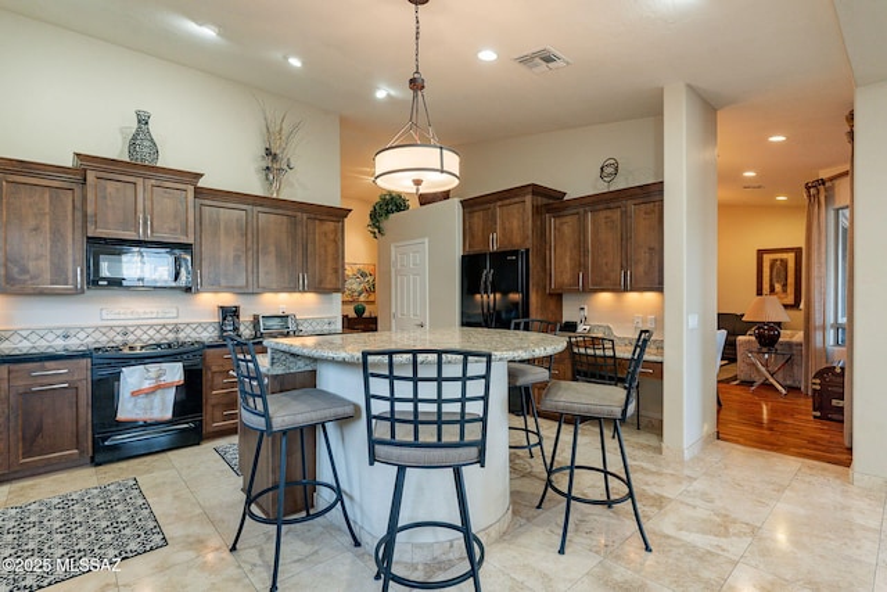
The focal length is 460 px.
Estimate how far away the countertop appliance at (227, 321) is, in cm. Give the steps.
Endpoints: (229, 305), (229, 335)
Physical span ≈ 30.0 cm
Apparent span = 335 − 305 = 30 px
Distance from the camera = focal length × physical span / apparent span = 460 × 30.0 / 30 = 460.0 cm
